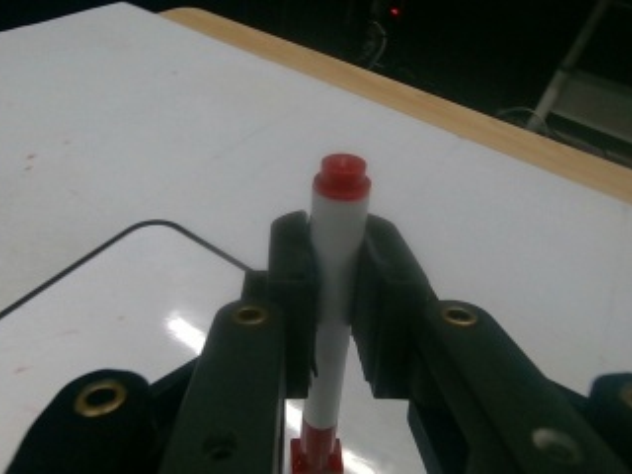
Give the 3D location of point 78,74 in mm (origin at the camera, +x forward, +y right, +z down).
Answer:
(337, -194, -133)

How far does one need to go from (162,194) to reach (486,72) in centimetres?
156.7

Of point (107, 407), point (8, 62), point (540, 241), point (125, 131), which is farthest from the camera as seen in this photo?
point (8, 62)

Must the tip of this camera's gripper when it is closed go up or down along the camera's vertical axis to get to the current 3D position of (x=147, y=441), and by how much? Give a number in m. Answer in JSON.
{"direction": "down", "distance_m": 0.021}

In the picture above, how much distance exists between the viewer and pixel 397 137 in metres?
0.332

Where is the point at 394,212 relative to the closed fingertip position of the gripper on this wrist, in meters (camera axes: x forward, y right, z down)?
(0.154, 0.045, -0.022)

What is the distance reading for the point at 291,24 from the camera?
4.412 ft

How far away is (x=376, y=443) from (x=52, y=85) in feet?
1.112

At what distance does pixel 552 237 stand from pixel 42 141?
12.92 inches

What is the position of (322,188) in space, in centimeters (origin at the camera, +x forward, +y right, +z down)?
(8.5, 0.1, -1.0)

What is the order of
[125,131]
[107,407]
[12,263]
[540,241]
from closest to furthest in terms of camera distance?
[107,407] < [12,263] < [540,241] < [125,131]

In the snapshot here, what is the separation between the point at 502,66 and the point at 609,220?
1.401 m

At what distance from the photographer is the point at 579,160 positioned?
37.6cm

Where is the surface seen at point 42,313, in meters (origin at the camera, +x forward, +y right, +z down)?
(0.178, -0.118, 0.033)

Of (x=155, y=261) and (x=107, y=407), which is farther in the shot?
(x=155, y=261)

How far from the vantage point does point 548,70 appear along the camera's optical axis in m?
1.393

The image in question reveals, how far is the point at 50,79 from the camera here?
327 mm

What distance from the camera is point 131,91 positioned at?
0.329 metres

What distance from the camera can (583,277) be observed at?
0.248 meters

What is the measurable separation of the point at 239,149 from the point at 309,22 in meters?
1.241

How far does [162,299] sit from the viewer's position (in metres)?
0.192

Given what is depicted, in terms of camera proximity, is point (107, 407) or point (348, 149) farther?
point (348, 149)

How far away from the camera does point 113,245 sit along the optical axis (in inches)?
8.31

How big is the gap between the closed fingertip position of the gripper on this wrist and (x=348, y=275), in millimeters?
21

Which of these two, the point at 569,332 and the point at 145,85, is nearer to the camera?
the point at 569,332

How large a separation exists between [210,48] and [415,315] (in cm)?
40.1

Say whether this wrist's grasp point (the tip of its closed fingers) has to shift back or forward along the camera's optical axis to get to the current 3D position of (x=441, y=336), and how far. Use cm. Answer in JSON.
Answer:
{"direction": "back", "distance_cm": 4.5}
